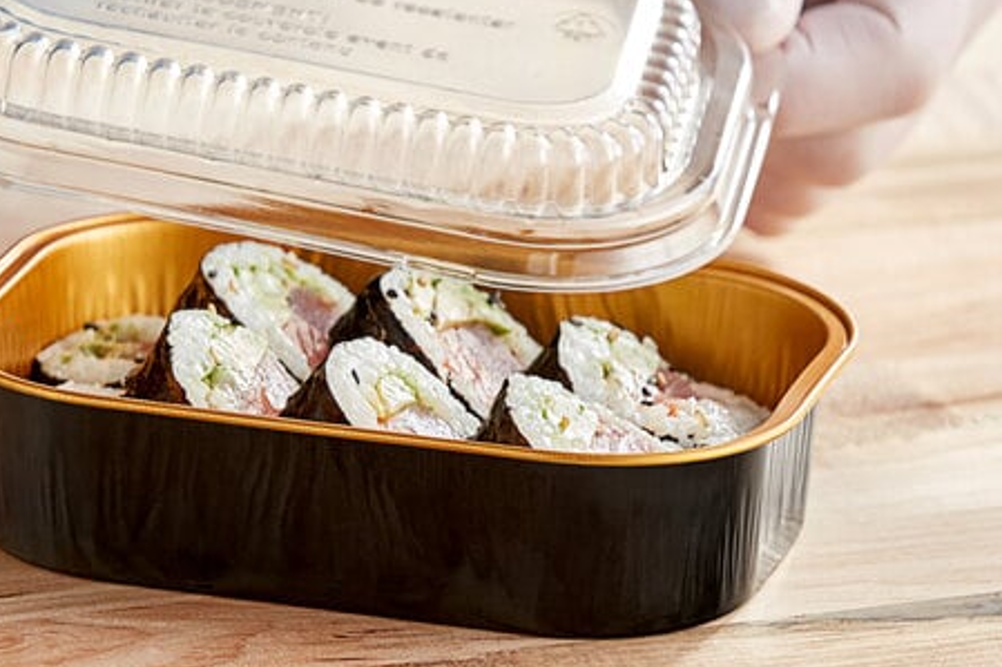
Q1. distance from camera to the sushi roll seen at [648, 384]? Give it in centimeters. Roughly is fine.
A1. ~71 cm

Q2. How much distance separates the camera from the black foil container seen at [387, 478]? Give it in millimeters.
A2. ~657 mm

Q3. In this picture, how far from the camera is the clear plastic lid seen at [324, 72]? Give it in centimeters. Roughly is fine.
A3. ~68 cm

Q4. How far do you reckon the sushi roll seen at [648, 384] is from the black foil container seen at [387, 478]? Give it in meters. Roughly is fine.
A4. ~0.08 m

